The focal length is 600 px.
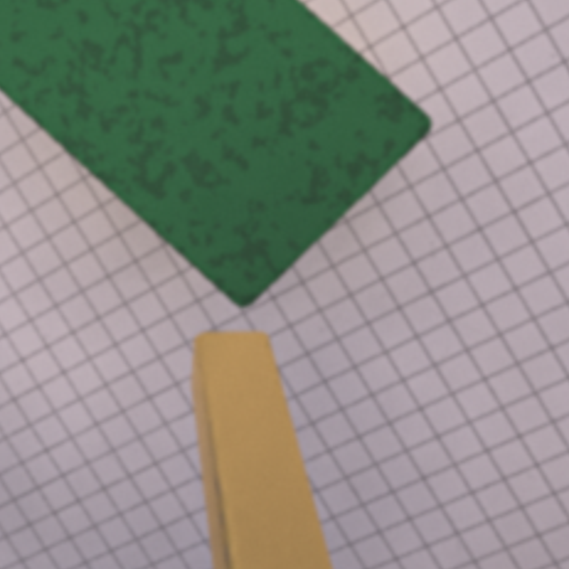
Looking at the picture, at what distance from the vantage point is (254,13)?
12.7cm

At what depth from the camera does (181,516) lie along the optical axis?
220mm

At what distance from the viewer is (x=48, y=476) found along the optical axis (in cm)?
21.1

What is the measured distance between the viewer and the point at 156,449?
211 millimetres

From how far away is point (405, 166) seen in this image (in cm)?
18.5

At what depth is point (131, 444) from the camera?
0.688 feet

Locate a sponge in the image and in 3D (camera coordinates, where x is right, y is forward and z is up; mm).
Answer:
(190, 80), at (-21, 130, 46)
